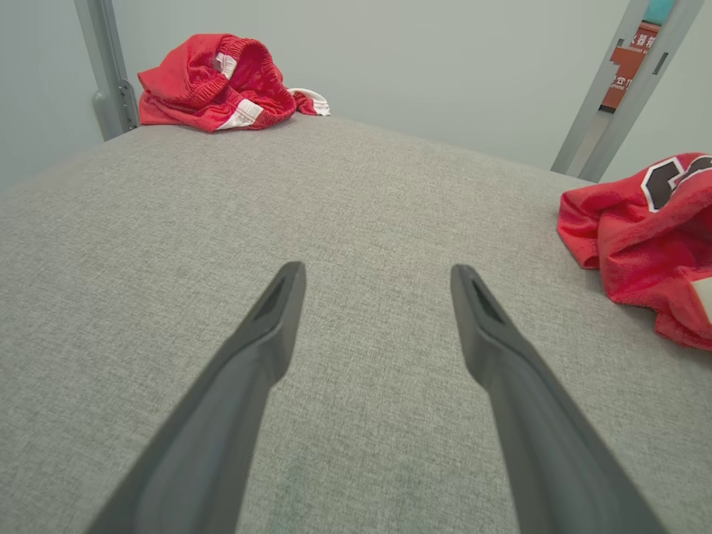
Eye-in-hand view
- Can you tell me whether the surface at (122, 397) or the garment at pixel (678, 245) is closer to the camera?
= surface at (122, 397)
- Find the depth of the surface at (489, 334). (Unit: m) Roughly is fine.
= 0.08
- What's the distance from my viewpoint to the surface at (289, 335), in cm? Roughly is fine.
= 9
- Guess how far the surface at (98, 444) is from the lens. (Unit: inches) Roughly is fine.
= 6
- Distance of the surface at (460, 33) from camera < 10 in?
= No
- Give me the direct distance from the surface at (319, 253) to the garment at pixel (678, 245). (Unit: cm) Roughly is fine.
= 23
